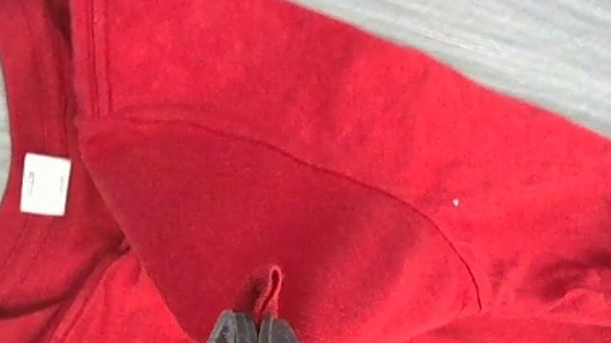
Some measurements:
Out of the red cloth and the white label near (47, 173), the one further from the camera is the red cloth.
